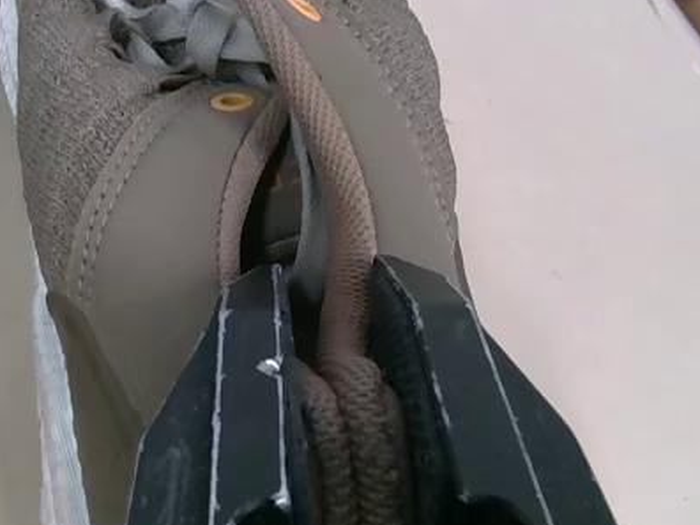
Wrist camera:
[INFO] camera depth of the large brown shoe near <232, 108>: 10.9 centimeters
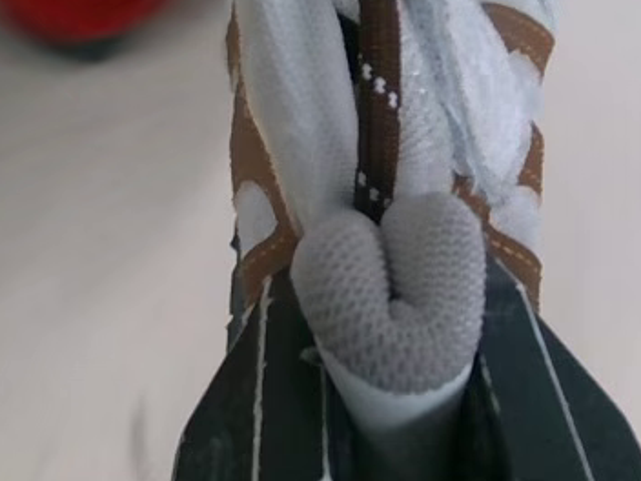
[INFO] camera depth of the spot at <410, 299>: 6.5 centimeters
